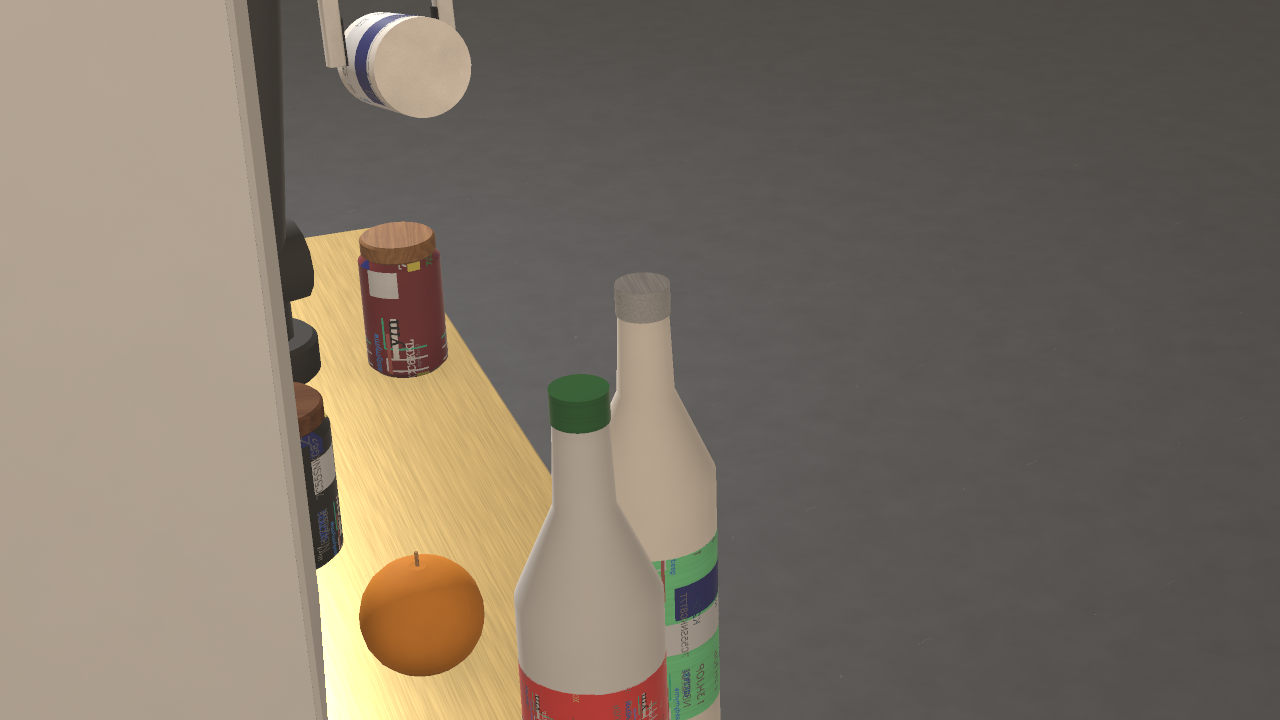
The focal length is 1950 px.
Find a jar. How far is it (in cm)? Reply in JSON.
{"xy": [402, 299], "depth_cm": 160.4}
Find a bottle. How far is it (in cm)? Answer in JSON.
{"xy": [588, 582], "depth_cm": 95.1}
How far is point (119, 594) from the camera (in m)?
1.036
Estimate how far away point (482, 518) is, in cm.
142.6
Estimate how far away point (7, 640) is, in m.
1.036
